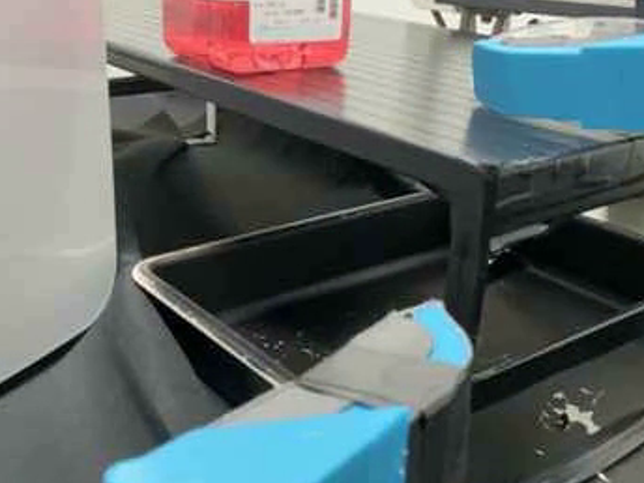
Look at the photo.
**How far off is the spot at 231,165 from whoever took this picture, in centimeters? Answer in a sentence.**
In this image, the depth of the spot at 231,165 is roughly 73.1 cm.

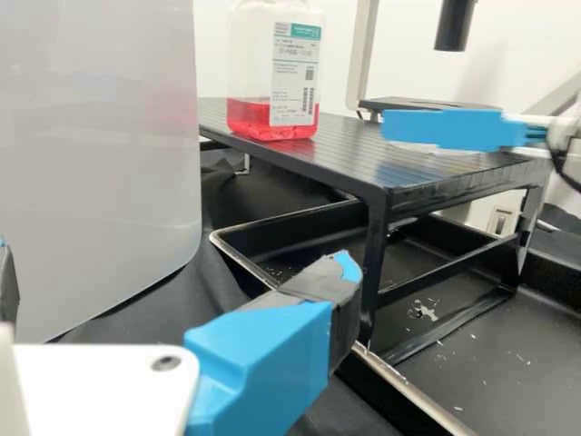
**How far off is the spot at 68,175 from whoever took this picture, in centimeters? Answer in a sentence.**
In this image, the depth of the spot at 68,175 is roughly 29.1 cm.

